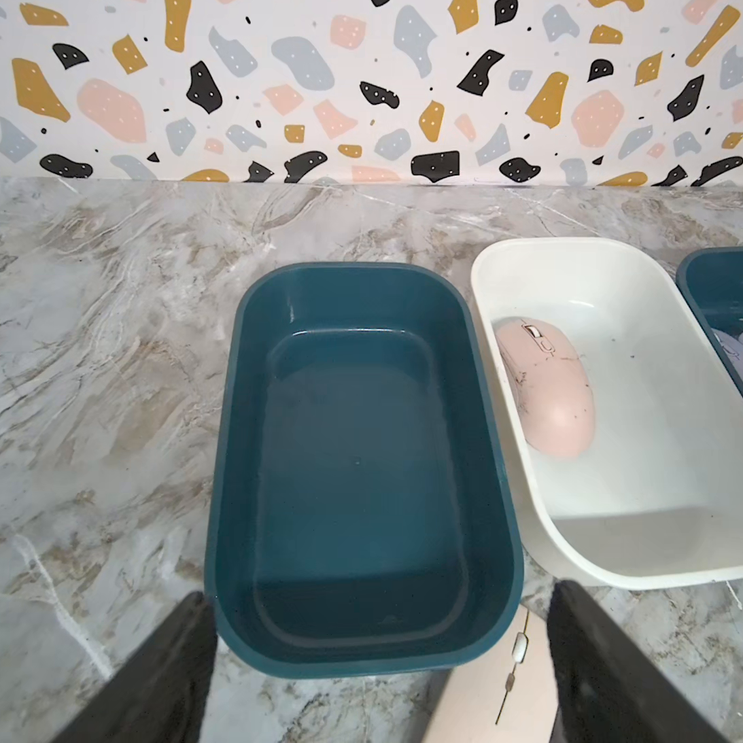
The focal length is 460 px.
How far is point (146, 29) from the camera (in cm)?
38.7
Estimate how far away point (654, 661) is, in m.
0.274
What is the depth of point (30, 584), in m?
0.273
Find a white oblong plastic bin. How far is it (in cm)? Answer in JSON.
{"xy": [674, 503], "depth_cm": 32.3}
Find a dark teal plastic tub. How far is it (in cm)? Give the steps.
Position in the image: (365, 548)
Endpoints: (364, 263), (364, 674)
Apparent span = 674 − 263 = 411 px
Actual span ≈ 24.2 cm
Depth = focal length × actual span / apparent span = 460 × 24.2 / 411 = 27.1 cm
